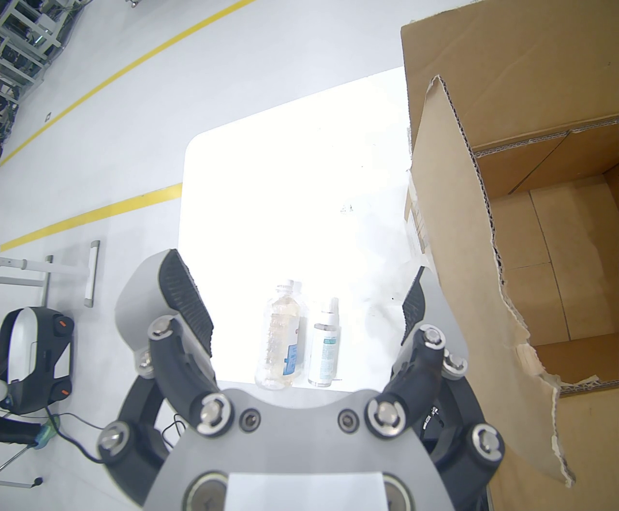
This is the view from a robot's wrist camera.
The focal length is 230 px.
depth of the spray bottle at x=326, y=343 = 0.4 m
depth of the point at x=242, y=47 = 1.4 m
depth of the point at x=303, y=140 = 0.4 m
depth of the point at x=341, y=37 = 1.1 m
